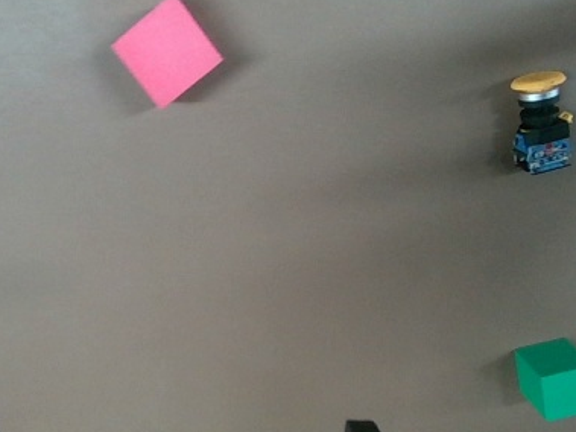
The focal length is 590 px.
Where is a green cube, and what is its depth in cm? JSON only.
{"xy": [557, 376], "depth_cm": 52.1}
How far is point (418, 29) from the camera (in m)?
0.480
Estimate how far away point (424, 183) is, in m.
0.520
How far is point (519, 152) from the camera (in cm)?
49.9
